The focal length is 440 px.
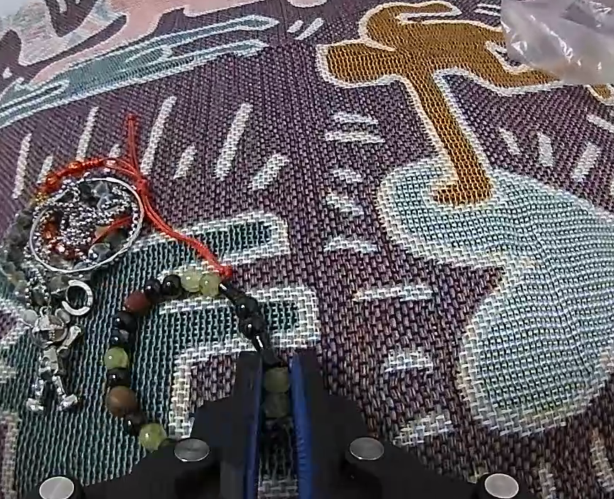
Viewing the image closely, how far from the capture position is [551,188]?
0.523ft

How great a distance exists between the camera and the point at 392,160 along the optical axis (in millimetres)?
176

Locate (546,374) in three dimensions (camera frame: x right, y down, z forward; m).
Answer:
(0.075, 0.038, 0.118)

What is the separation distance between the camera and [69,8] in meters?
0.320

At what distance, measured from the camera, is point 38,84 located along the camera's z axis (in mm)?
265

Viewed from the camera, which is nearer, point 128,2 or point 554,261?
point 554,261

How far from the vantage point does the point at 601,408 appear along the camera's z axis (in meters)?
0.107

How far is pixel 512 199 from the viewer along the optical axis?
0.520 ft

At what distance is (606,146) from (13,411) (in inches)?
10.94

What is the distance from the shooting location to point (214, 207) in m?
0.171

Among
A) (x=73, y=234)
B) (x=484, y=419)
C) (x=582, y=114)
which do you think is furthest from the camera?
(x=582, y=114)

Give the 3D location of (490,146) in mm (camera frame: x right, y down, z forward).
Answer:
(81, -45, 177)

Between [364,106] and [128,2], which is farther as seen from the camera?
[128,2]

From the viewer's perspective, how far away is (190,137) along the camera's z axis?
198 mm

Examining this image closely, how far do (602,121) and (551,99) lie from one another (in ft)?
0.101

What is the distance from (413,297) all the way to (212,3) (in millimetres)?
284

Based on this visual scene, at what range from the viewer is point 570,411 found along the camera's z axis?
4.27 inches

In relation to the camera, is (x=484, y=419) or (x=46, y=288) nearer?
(x=484, y=419)

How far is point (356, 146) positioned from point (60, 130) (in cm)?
17.0

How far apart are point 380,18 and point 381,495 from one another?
10.58 inches

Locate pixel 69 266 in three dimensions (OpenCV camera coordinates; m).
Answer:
(-0.093, 0.007, 0.155)

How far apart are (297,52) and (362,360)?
0.585 ft

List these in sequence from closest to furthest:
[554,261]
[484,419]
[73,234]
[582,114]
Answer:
[484,419]
[554,261]
[73,234]
[582,114]
